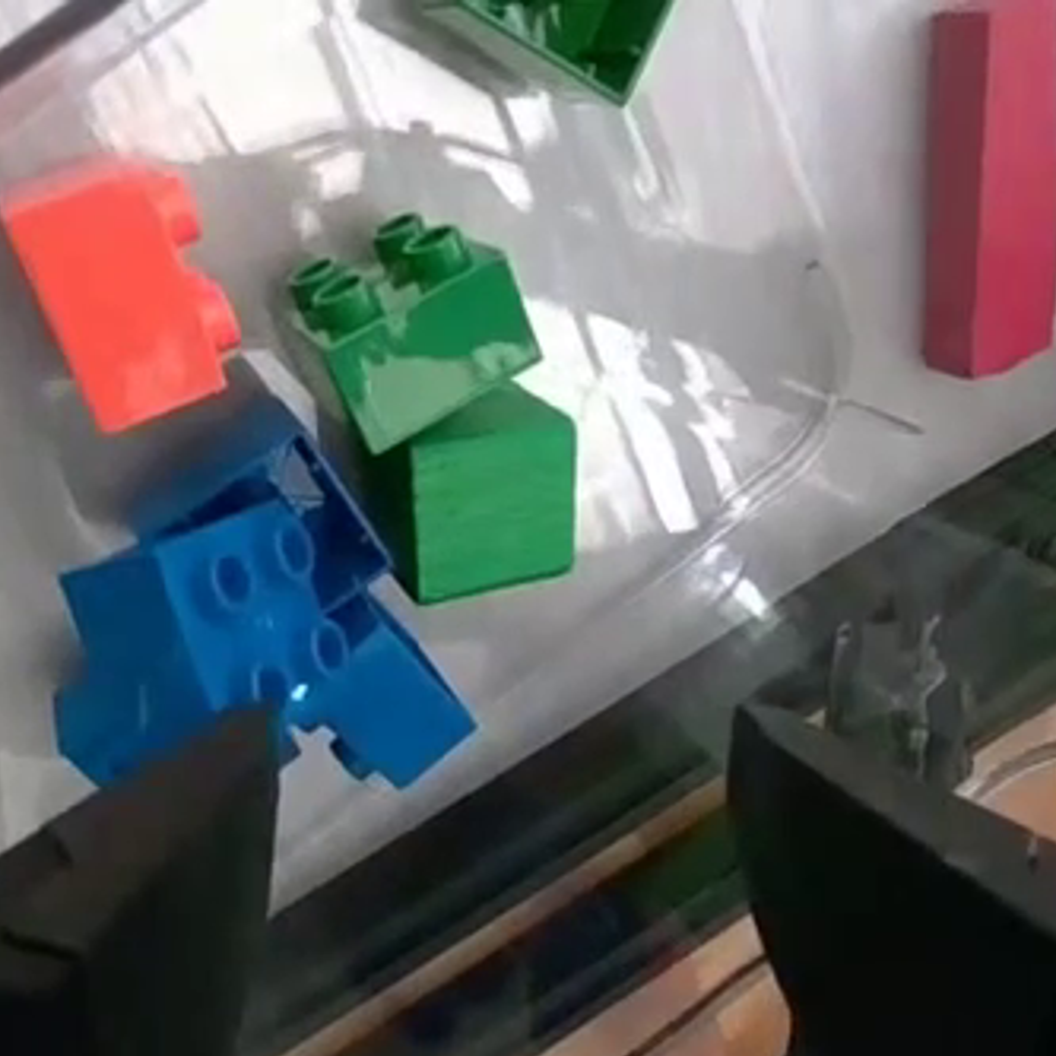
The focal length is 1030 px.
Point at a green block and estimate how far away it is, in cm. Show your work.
Pixel: (407, 321)
Opposite edges: (325, 369), (508, 268)
Size in pixels = sqrt((508 - 325)^2 + (369 - 268)^2) = 209 px
Actual size: about 3.3 cm
Depth = focal length * actual size / size in pixels = 1030 * 3.3 / 209 = 16.3 cm
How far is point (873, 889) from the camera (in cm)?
8.1
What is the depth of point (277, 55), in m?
0.16
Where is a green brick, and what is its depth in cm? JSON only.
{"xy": [597, 65], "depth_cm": 15.5}
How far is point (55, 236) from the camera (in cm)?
13.2
